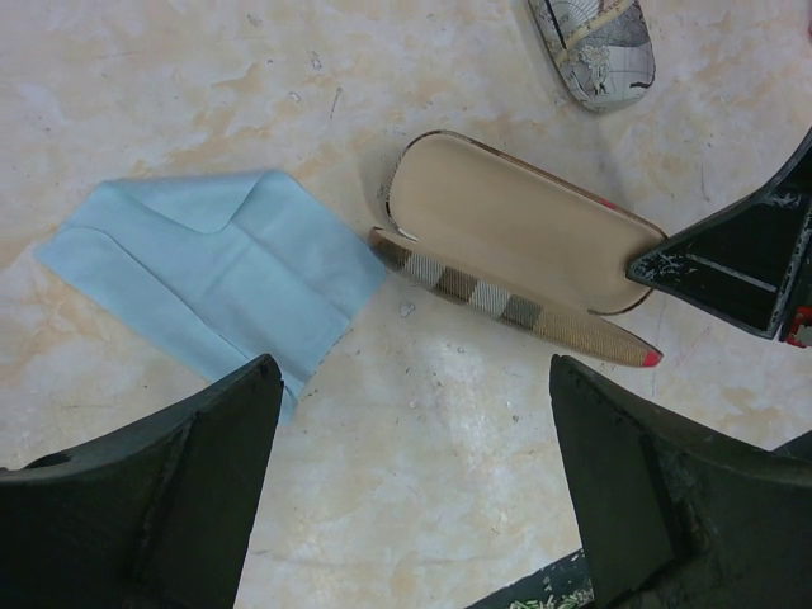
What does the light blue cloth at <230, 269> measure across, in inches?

About 5.2 in, judging by the image.

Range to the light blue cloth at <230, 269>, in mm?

Estimated at 248 mm.

